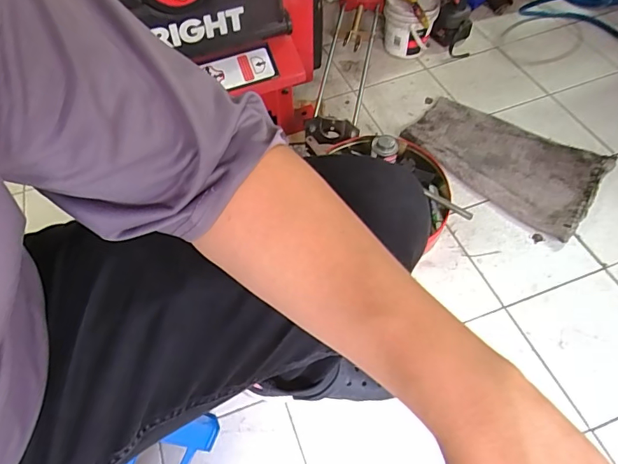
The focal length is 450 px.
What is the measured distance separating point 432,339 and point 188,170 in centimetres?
15.5

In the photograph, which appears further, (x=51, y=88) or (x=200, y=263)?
(x=200, y=263)

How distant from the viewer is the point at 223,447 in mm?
675

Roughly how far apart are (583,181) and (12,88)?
39.02 inches

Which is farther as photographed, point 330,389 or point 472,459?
point 330,389

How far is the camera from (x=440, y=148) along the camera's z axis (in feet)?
3.168

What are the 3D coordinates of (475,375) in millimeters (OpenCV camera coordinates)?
(72, 62, 206)

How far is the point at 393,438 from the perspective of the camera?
67.5 cm

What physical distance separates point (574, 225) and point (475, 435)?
78.3 cm

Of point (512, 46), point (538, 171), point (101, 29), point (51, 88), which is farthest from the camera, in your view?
point (512, 46)

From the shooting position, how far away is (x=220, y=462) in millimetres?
665

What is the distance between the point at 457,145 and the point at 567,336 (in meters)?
0.417

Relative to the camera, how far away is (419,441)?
674 millimetres

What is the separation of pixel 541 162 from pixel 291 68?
555mm

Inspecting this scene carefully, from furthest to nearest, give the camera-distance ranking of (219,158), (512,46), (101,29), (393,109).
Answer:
(512,46) > (393,109) > (219,158) > (101,29)

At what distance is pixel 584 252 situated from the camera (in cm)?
84.4

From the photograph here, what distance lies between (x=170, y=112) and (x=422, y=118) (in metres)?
0.865

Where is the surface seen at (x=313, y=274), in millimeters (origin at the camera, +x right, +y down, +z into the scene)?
(2, 22, 241)

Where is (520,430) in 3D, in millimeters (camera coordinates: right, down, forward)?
(85, 80, 195)

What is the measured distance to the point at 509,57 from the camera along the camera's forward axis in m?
1.149

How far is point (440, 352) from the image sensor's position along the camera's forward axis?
8.32 inches

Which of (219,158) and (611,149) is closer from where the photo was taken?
(219,158)

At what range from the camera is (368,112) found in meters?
1.041
